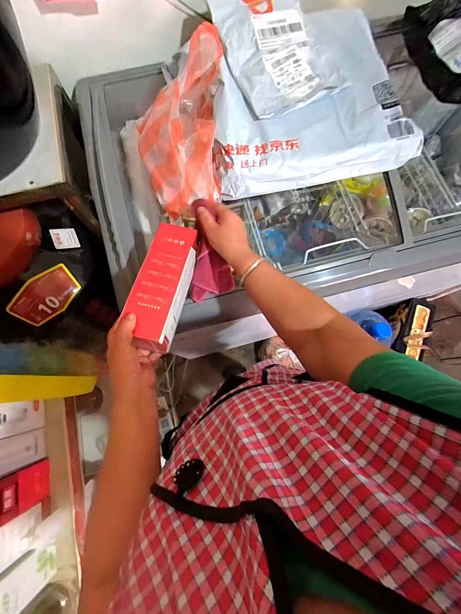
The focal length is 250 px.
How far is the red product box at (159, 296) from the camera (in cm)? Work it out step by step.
Opposite edges: (179, 226), (140, 347)
True size ≈ 21.5 cm
Size in pixels = √((179 − 140)² + (347 − 226)²) = 127 px
Distance = focal length × true size / size in pixels = 250 × 21.5 / 127 = 42.3 cm
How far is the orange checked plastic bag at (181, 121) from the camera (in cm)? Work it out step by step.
Opposite edges: (192, 35), (187, 211)
True size ≈ 32.0 cm
Size in pixels = √((192 − 187)² + (211 − 35)²) = 176 px
Distance = focal length × true size / size in pixels = 250 × 32.0 / 176 = 45.5 cm
